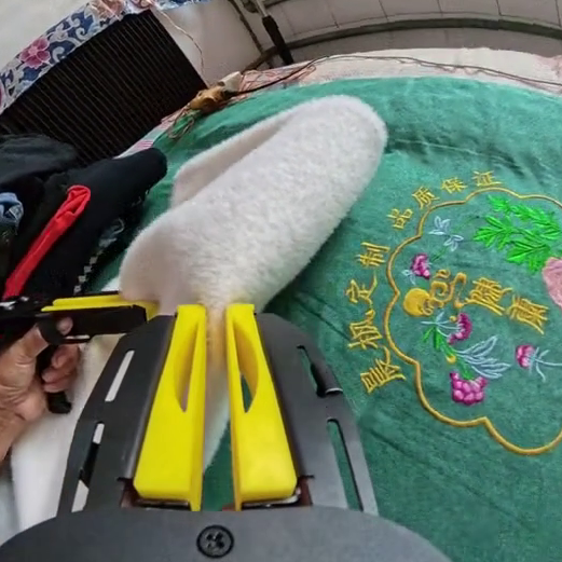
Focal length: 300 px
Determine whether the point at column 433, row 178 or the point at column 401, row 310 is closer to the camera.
Pretty sure it's the point at column 401, row 310.
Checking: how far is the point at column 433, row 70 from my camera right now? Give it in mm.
That's 450 mm.
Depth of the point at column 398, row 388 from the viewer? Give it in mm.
215 mm from the camera.
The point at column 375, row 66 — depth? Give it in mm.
I'd estimate 534 mm.
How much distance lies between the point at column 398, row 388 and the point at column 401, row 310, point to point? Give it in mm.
Straight line: 67 mm.
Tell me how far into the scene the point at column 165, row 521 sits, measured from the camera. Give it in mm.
I'd estimate 40 mm.
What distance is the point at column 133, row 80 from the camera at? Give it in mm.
The depth is 833 mm.
